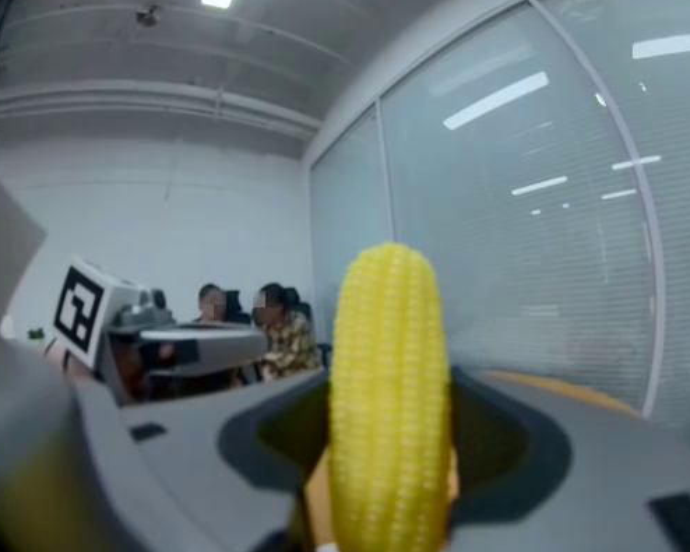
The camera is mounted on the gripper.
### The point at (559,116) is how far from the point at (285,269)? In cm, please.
216.3

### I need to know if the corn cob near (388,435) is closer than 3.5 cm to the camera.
no

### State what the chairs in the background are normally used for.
They are normally used for sitting on.

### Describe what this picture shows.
A yellow corn cob is held upright between dark gripper jaws in a room with frosted glass panels and white walls, with two people sitting in the background near a black-and-white square marker.

